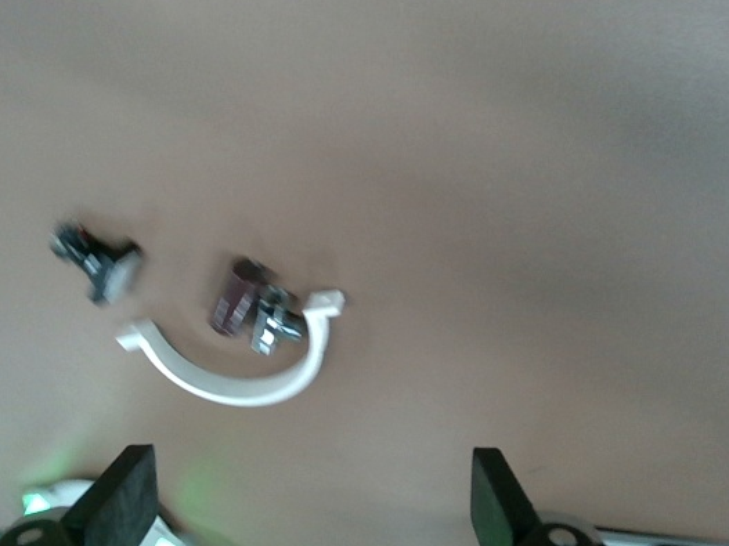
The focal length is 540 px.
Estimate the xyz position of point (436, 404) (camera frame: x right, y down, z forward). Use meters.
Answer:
(0.064, 0.118, 0.485)

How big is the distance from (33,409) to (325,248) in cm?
37.6

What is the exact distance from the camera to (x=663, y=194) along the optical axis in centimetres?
36.4

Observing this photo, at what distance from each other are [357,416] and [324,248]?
18.1 cm

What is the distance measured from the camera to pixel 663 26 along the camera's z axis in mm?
312

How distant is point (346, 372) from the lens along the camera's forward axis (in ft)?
1.556

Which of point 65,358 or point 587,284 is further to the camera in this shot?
point 65,358

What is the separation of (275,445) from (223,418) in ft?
0.197

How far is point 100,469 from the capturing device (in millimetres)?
583

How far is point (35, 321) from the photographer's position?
475mm

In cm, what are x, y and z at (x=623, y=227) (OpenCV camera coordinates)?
(18.0, -3.2, 37.9)

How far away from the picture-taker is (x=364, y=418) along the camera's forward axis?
50.2 centimetres

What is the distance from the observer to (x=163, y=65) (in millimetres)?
347

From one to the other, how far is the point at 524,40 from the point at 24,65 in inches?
12.91

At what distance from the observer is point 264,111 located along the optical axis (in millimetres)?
357

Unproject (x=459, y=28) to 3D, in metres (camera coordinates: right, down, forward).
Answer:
(0.057, -0.146, 0.321)

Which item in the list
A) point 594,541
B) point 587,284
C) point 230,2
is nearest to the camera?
point 594,541

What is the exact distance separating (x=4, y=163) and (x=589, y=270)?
1.461 feet

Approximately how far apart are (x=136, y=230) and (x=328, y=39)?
8.28 inches

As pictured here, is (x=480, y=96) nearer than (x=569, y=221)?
Yes

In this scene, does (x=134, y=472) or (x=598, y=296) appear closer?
(x=134, y=472)

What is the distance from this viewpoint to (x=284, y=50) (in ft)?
1.102

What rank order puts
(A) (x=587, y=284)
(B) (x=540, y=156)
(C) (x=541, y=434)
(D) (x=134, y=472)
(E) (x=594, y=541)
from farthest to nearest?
1. (C) (x=541, y=434)
2. (A) (x=587, y=284)
3. (B) (x=540, y=156)
4. (D) (x=134, y=472)
5. (E) (x=594, y=541)
